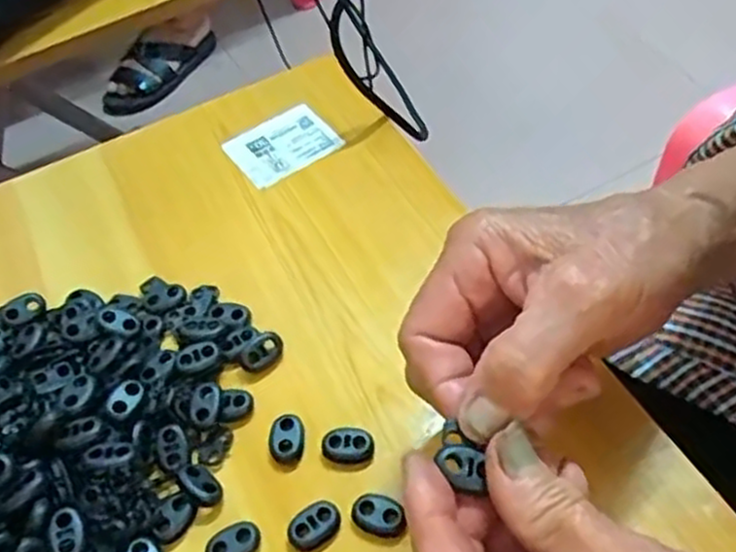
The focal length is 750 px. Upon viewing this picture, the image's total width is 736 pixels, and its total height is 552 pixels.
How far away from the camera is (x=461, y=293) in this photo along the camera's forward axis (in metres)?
0.260

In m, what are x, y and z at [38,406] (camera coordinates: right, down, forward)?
(-0.142, 0.056, 0.324)

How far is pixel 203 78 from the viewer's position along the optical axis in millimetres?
1325

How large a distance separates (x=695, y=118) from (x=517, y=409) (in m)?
0.269

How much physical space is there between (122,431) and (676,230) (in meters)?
0.235

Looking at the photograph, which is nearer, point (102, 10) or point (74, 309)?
point (74, 309)

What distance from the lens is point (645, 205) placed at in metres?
0.267

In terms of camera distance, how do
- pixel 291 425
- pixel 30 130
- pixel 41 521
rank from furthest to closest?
pixel 30 130, pixel 291 425, pixel 41 521

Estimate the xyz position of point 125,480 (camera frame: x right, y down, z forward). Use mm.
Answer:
(-99, 83, 306)

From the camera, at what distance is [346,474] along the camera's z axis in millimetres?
313

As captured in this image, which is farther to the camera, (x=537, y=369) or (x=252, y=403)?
(x=252, y=403)

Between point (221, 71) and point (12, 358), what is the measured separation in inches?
42.29

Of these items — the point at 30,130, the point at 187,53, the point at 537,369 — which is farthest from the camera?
the point at 187,53

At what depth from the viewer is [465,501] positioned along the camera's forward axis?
241 mm

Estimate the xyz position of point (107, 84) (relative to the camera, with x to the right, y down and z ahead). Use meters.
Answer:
(-0.435, -0.320, 1.253)

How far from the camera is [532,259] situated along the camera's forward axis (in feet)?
0.842

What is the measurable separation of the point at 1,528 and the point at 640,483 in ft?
0.827

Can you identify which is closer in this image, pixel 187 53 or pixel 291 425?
pixel 291 425

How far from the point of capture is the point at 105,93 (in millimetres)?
1265

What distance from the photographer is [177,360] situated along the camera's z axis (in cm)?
34.6

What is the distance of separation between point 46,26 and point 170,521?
398 mm

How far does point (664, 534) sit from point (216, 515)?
0.583 ft

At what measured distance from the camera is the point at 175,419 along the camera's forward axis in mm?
328
